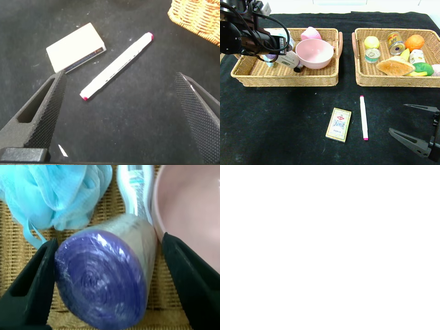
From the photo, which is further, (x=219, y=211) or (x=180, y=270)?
(x=219, y=211)

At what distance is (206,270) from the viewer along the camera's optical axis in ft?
0.290

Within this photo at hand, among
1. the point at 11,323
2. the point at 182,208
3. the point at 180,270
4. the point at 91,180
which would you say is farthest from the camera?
the point at 182,208

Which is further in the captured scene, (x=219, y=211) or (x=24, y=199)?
(x=219, y=211)

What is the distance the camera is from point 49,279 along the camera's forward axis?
0.295 feet

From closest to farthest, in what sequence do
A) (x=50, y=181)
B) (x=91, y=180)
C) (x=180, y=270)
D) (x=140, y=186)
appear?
(x=180, y=270) → (x=50, y=181) → (x=91, y=180) → (x=140, y=186)

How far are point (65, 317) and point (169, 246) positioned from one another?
0.166 metres

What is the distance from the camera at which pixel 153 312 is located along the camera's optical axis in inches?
8.75

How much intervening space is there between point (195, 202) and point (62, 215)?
0.170 meters

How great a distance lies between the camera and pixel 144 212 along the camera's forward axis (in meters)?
0.196

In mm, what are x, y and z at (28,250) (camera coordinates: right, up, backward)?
(-122, -4, -244)

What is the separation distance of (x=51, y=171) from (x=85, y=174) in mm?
33

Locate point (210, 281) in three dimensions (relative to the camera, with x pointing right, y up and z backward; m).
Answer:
(0.048, -0.016, -0.084)

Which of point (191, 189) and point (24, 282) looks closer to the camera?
point (24, 282)

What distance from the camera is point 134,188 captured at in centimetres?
20.1

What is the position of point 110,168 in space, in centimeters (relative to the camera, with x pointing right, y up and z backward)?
(0.1, 9.2, -19.6)

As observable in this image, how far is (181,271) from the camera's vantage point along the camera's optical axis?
97mm

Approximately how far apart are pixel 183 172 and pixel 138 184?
0.049 m

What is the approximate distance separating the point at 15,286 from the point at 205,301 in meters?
0.087

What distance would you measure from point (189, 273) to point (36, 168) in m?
0.144

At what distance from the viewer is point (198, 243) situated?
0.735ft

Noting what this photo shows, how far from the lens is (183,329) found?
17.2cm

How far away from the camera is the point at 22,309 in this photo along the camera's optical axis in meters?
0.067
